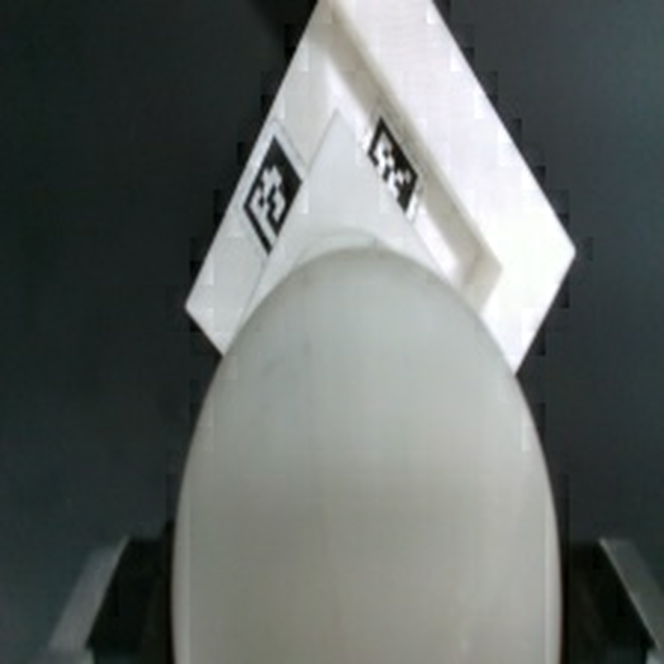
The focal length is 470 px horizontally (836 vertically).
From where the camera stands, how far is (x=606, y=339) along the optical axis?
0.225 m

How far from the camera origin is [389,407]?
69mm

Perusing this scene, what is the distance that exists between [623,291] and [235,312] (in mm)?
180

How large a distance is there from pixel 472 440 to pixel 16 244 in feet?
0.652

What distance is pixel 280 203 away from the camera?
0.591ft

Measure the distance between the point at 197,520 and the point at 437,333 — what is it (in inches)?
1.52

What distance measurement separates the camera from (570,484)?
0.235m

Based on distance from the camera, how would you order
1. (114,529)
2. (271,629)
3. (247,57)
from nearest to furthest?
(271,629), (247,57), (114,529)

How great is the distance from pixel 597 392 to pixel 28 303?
26.0cm

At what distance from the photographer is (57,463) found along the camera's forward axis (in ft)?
0.684

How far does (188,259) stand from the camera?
0.659 ft

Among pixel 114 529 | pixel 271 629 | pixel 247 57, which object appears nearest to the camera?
pixel 271 629

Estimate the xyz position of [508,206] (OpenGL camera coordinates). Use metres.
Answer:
(0.067, 0.027, -0.183)

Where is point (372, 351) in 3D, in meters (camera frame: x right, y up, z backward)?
(0.005, -0.002, -0.069)

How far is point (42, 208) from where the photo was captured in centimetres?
19.3

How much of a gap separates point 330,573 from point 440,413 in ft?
0.068

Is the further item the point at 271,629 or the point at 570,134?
the point at 570,134

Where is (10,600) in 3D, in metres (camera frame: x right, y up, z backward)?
(-0.150, -0.071, -0.215)

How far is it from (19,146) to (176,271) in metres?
0.066

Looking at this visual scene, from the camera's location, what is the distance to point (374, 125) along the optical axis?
0.186 metres

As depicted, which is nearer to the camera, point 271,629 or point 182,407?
point 271,629

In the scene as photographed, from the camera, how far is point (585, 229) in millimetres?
216
